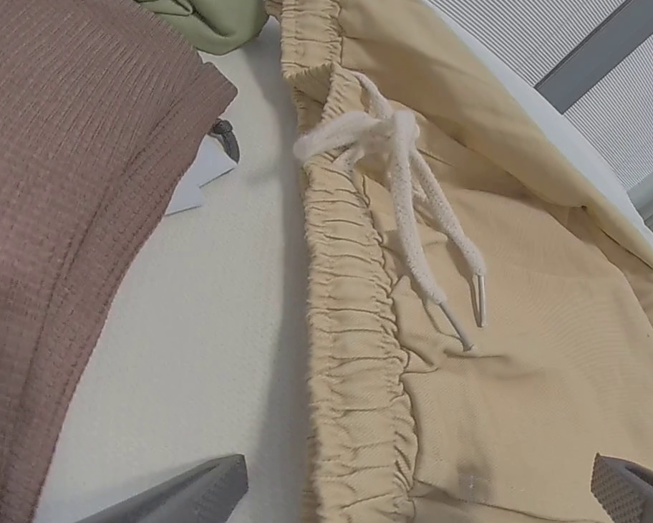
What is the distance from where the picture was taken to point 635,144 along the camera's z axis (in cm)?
125.6

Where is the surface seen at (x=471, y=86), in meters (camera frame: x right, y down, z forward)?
(0.068, -0.088, 0.165)

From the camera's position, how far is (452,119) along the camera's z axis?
0.576ft

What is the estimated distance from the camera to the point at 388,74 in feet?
0.57

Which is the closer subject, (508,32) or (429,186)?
(429,186)

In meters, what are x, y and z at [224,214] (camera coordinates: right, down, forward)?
(-0.034, -0.016, 0.126)

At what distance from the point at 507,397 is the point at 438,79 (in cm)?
14.8

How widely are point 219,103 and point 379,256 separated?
0.286 feet

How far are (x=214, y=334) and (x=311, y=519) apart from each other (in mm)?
54

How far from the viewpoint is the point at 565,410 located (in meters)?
0.14

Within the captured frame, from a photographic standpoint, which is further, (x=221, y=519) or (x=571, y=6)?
(x=571, y=6)

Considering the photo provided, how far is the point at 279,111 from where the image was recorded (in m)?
0.17

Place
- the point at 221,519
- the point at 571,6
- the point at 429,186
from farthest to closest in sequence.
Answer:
the point at 571,6 → the point at 429,186 → the point at 221,519

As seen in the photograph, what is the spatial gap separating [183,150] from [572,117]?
156.2 cm

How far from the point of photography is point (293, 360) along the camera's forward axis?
0.356ft

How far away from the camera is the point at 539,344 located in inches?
6.34

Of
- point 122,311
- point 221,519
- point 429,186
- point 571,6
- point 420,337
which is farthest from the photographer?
point 571,6

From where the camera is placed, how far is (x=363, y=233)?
0.450 feet

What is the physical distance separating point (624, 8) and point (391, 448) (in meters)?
1.63

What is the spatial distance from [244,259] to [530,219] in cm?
17.6

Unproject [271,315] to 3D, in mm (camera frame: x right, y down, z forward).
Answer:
(-17, 16, 113)

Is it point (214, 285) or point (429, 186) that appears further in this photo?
point (429, 186)

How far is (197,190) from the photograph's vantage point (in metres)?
0.12
